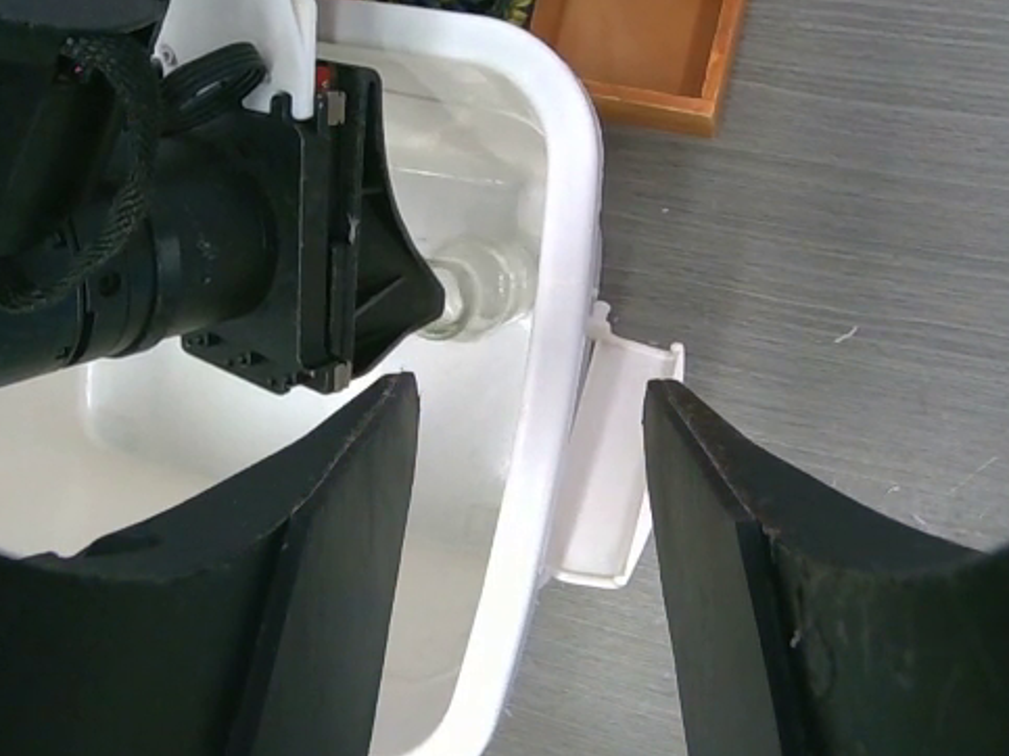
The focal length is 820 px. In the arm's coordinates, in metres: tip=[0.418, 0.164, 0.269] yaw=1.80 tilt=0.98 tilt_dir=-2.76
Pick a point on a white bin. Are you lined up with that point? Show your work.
White bin: pixel (47, 464)
Going straight down, the gripper lands at: (617, 384)
Offset right in the picture ≈ -0.349 m
Offset up in the picture ≈ -0.050 m
Picture right, in the arm's axes = (cos(yaw), sin(yaw)) = (cos(1.80), sin(1.80)) = (-0.227, 0.974)
Picture up, in the arm's axes = (-sin(yaw), cos(yaw)) = (-0.974, -0.227)
Move = offset right · picture right + offset up · picture up = -0.349 · (-0.227, 0.974) + (-0.050) · (-0.974, -0.227) = (0.128, -0.329) m
New position = tip + move = (0.418, 0.164) + (0.128, -0.329) = (0.546, -0.165) m
Distance to move = √(0.128² + (-0.329)²) = 0.353 m
Lined up (within 0.02 m)? 0.353 ≥ 0.02, so no
